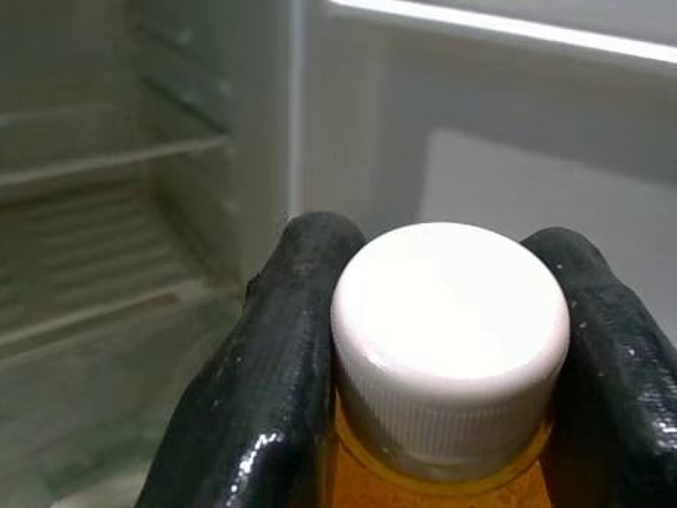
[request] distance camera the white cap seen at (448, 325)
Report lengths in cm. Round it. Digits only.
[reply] 7
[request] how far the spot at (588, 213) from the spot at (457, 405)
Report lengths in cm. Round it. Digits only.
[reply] 36
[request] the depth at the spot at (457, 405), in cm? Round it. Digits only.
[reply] 6
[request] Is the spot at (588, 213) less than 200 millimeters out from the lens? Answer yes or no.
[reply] No
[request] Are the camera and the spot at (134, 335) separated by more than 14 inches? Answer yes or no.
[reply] Yes
